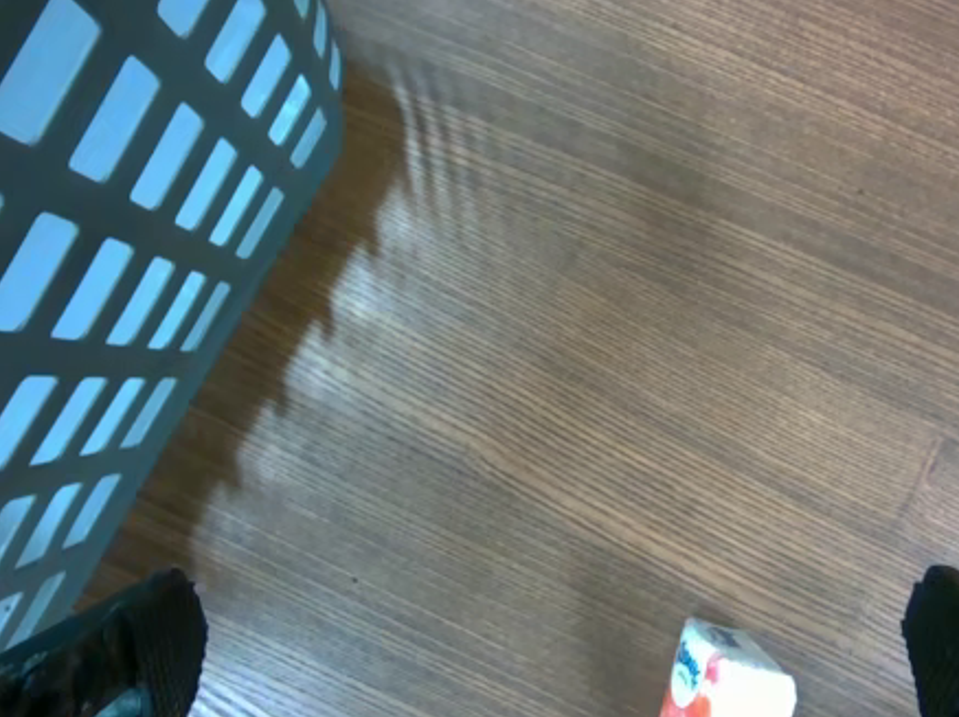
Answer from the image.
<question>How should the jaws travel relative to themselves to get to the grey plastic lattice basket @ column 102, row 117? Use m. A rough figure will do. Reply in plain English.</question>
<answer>Approximately 0.09 m to the left, 0.05 m up and 0.08 m forward.</answer>
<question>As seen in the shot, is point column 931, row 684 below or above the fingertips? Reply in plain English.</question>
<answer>Point column 931, row 684 appears below the fingertips in the shot.</answer>
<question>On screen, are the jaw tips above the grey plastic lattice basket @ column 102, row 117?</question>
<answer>No.</answer>
